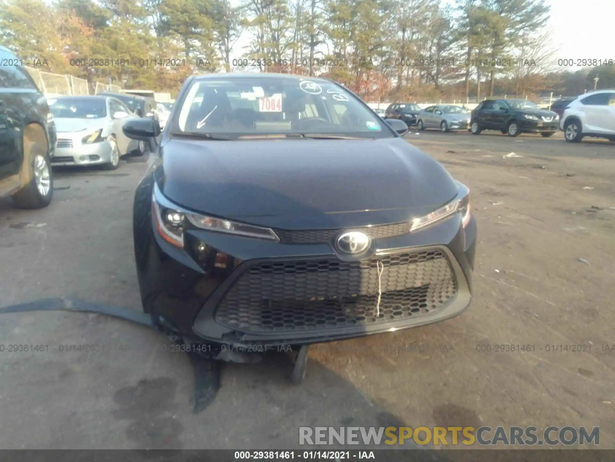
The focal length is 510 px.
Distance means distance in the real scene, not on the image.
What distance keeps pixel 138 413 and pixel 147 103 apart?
15.1 metres

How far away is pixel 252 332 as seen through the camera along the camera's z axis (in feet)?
7.87

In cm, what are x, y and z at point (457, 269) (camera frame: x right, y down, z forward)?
(79, 20, 267)

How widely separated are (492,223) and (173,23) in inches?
1645

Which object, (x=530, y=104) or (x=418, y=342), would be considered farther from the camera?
(x=530, y=104)

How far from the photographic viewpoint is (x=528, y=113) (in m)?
19.6

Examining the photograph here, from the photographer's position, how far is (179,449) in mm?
2182

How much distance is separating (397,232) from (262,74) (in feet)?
8.42

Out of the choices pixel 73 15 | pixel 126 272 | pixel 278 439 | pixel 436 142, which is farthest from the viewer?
pixel 73 15

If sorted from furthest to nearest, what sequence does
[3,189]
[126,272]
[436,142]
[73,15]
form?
[73,15] → [436,142] → [3,189] → [126,272]

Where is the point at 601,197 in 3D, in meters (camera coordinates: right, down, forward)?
(4.21, -0.48, 7.25)

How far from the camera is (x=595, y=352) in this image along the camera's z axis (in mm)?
2955

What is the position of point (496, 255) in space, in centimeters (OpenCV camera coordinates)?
(173, 23, 463)

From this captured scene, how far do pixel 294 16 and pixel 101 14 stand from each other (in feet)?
53.5

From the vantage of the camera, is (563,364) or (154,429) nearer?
(154,429)

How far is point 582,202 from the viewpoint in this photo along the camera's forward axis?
6.96 m

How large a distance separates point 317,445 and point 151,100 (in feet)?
55.3

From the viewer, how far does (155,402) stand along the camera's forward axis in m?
2.49

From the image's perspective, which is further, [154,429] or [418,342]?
[418,342]

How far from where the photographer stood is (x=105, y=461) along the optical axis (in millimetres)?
2111

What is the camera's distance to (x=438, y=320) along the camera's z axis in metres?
2.64

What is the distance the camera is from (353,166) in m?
2.89

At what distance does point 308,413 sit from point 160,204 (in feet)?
4.11
